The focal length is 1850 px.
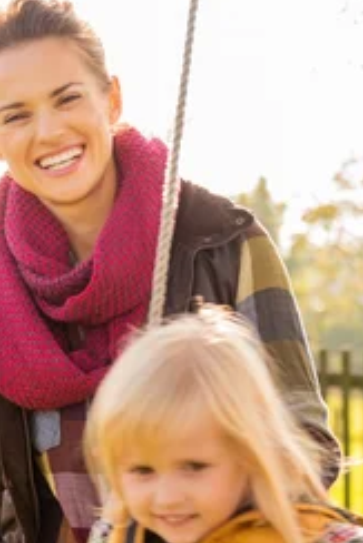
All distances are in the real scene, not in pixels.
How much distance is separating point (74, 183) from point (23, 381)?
0.29 metres

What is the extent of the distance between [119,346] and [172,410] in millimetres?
428

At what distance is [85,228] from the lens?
8.98 feet

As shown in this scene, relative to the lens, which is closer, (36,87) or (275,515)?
(275,515)

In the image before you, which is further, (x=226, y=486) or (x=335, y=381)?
(x=335, y=381)

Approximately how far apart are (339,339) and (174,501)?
46.7m

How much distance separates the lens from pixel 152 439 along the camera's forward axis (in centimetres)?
222

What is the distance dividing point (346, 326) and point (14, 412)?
46.5 metres

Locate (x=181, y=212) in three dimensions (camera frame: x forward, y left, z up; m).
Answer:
(2.66, 0.00, 0.08)

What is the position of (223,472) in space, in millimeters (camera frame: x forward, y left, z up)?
(2240, -52, -245)

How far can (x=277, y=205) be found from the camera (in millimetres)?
44919

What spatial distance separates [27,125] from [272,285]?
1.36 feet

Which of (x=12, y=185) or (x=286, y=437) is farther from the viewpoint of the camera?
(x=12, y=185)

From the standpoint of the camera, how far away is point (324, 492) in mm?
2350

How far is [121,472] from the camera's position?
2284 mm

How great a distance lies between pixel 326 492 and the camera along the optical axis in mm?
2363

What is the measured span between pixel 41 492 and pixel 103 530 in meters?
0.26

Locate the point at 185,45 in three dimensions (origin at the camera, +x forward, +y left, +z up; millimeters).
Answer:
(2612, -6, 316)

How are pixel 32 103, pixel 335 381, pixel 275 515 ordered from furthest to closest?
pixel 335 381 > pixel 32 103 > pixel 275 515

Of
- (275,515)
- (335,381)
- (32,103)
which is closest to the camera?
(275,515)

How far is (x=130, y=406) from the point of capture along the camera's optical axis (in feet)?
7.31

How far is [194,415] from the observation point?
87.4 inches

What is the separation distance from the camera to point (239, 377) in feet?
7.41
